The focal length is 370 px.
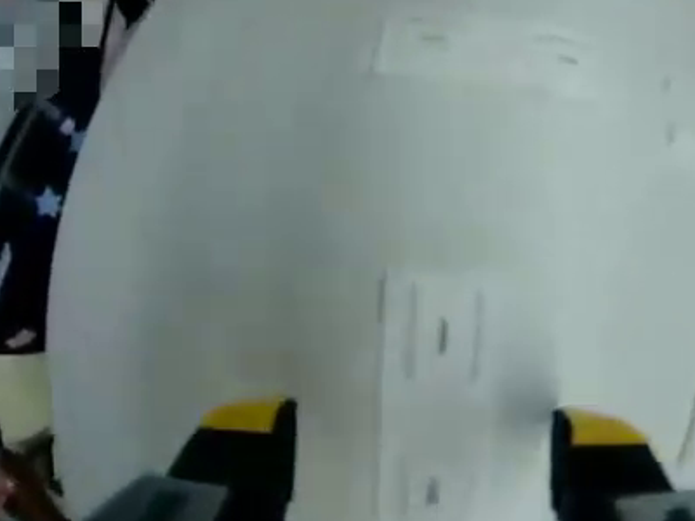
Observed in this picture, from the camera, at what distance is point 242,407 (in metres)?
0.10

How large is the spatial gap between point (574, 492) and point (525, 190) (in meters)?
0.10

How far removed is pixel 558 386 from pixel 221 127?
0.16 m

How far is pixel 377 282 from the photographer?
11.8 cm

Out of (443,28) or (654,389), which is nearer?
(654,389)

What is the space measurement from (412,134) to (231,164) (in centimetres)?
6.9

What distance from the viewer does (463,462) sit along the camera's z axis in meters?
0.11

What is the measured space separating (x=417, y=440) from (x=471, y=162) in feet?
0.32

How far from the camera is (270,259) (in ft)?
0.41

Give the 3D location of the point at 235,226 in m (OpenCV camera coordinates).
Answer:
(-0.041, -0.012, 0.129)

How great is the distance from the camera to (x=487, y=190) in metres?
0.12

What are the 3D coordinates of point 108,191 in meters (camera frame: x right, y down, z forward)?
(-0.114, -0.029, 0.143)

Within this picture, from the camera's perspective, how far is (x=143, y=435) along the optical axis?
129 mm

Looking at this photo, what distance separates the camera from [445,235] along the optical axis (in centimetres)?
11.6

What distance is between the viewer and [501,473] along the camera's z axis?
10.4 cm

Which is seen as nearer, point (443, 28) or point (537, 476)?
point (537, 476)

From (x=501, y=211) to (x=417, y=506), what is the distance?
11.0 centimetres

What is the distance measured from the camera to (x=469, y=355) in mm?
111

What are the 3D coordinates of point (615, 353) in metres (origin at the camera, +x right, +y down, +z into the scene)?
(0.093, 0.035, 0.101)

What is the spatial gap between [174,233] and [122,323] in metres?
0.05
